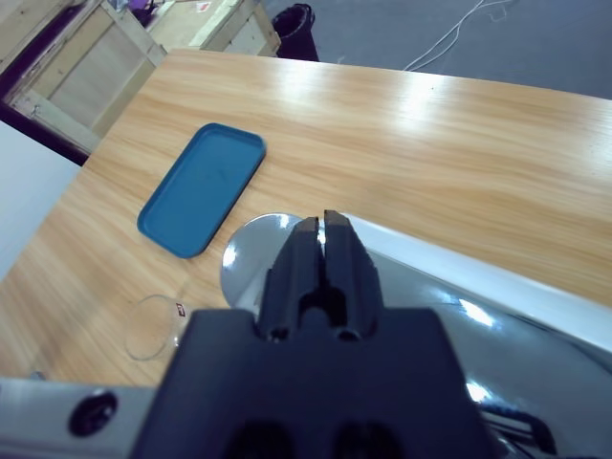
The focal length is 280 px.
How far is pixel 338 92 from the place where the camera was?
1.412 feet

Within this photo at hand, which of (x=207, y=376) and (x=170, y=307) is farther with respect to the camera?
(x=170, y=307)

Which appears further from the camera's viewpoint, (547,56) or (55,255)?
(547,56)

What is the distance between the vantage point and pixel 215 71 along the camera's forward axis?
0.547m

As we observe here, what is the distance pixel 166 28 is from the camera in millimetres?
1129

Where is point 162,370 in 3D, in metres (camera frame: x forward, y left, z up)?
(0.372, 0.199, -0.167)

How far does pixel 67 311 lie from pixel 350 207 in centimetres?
49.4

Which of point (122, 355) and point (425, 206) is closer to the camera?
point (425, 206)

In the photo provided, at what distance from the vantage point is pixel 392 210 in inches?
13.45

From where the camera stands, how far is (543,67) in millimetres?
1114

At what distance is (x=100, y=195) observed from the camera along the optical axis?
0.536m

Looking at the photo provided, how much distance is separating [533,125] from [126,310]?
59.1cm

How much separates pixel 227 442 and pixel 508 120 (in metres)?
0.416

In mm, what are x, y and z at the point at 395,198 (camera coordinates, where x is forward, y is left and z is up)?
(345, -100, 55)

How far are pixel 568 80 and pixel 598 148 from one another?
45.77 inches

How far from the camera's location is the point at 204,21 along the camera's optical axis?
41.32 inches

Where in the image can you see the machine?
(449, 287)

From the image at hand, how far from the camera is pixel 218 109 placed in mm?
507
